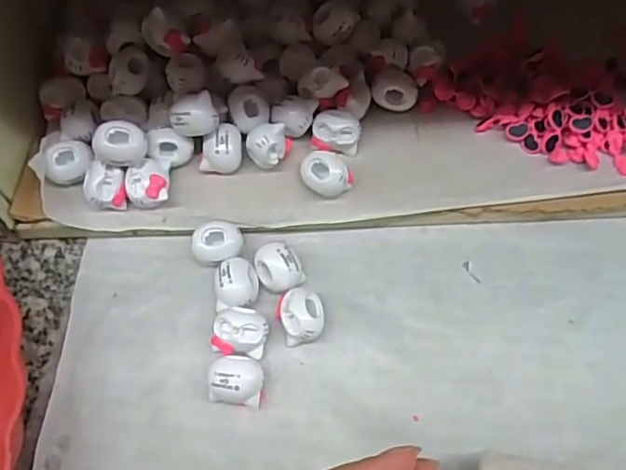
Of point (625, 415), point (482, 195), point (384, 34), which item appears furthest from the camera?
point (384, 34)

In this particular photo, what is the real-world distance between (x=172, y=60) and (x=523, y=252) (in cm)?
21.3

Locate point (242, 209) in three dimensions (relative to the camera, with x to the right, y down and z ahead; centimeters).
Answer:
(-3.7, -1.3, 32.2)

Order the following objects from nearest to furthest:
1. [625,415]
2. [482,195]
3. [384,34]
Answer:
[625,415] < [482,195] < [384,34]

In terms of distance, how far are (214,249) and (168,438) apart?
91mm

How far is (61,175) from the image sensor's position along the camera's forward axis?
31.9 cm

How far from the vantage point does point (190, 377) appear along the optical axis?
0.963ft

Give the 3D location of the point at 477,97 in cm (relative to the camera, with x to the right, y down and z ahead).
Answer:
(9.2, -7.7, 34.6)

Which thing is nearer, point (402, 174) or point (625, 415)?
point (625, 415)

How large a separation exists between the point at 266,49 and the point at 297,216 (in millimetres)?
103

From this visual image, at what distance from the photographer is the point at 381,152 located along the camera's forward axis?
34.0 cm

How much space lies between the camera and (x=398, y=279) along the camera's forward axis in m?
0.317

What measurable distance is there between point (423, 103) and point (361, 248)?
9.3 cm

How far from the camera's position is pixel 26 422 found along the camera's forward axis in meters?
0.285

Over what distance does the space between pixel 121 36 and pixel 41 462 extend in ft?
0.719

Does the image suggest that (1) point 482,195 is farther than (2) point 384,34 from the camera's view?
No

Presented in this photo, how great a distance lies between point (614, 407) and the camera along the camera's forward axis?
0.284 m

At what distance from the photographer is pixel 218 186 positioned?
328mm

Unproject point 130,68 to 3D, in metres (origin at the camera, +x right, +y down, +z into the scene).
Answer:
(-0.097, -0.088, 0.330)

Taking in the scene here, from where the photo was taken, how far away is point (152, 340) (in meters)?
0.303

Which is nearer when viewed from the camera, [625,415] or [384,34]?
[625,415]

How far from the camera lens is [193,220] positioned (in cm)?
32.1

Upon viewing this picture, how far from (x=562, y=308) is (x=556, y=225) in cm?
4.8
